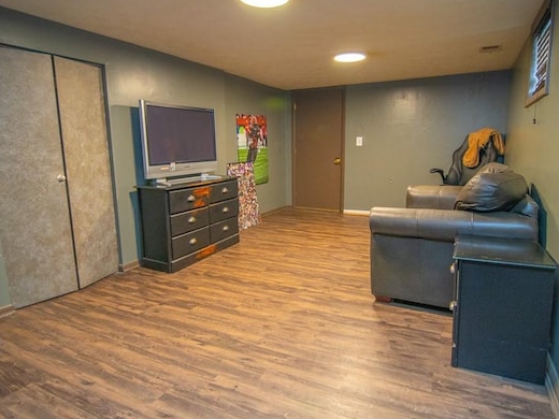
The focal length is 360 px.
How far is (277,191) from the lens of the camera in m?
6.56

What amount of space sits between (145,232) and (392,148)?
161 inches

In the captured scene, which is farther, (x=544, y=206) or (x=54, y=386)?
(x=544, y=206)

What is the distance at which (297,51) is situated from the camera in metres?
3.72

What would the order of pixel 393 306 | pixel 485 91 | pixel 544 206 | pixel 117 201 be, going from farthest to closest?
pixel 485 91 > pixel 117 201 > pixel 393 306 > pixel 544 206

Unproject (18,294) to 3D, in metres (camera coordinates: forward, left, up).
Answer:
(2.77, 2.00, -0.66)

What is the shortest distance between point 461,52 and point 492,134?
1.32 metres

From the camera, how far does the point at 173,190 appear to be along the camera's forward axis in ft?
11.4

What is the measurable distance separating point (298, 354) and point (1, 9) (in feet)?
10.1

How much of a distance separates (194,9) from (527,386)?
10.1 feet

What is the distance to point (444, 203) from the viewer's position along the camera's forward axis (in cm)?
371

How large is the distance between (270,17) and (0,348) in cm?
291

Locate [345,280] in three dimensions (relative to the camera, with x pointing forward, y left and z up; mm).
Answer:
(3244, -602, -648)

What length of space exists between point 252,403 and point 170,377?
19.9 inches

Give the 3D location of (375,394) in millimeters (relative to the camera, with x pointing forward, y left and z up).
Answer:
(1777, -479, -920)

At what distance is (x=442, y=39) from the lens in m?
3.37

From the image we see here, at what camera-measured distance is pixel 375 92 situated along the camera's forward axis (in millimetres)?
5799

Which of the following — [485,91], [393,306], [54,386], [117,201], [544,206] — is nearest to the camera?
[54,386]

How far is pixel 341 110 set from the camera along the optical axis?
20.0 ft

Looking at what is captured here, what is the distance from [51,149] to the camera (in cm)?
289

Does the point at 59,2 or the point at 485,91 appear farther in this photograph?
the point at 485,91

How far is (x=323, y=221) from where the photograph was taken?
225 inches

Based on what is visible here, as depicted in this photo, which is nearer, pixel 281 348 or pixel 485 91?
pixel 281 348
